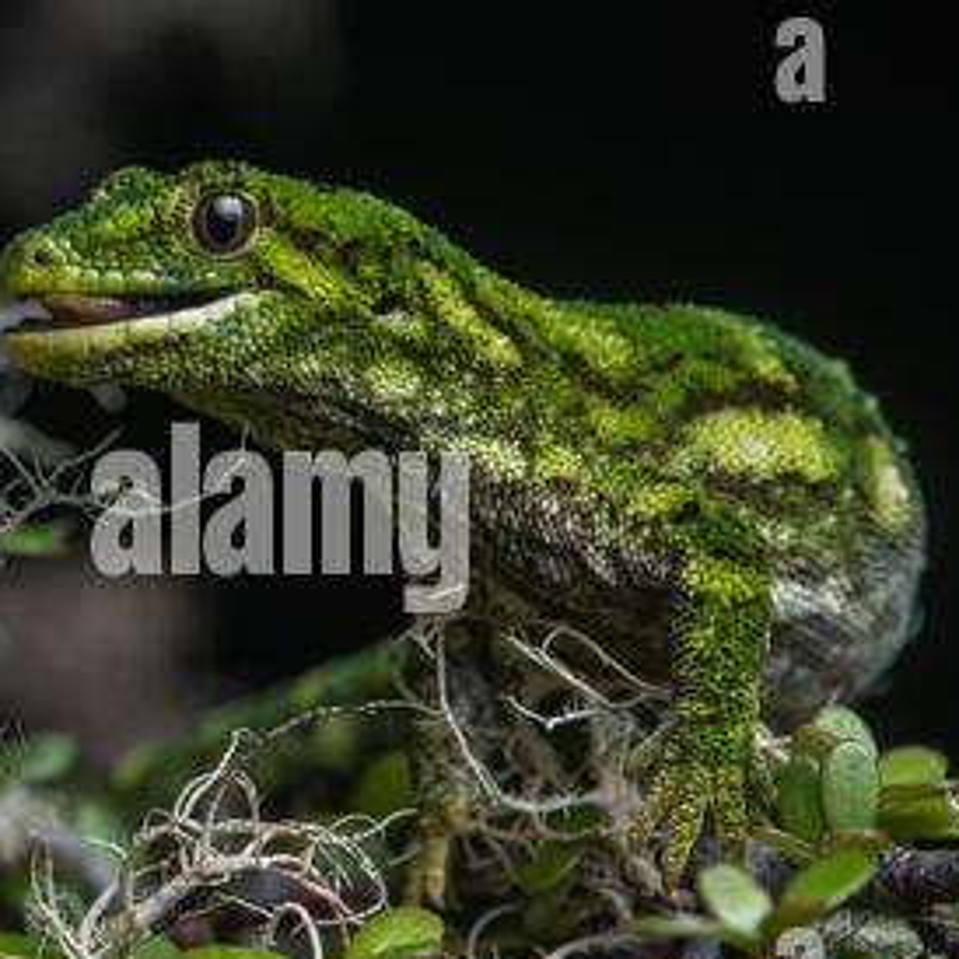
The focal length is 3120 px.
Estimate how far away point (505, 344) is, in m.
0.172
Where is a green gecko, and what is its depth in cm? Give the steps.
Position in the image: (547, 421)
Edges: (78, 211), (904, 638)
Span in pixels = √((904 − 78)² + (638 − 211)²) = 930 px
True span ≈ 5.1 cm
Depth = focal length × true span ÷ span in pixels = 3120 × 5.1 ÷ 930 = 17.1 cm
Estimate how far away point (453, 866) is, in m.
0.178
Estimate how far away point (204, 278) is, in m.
0.168
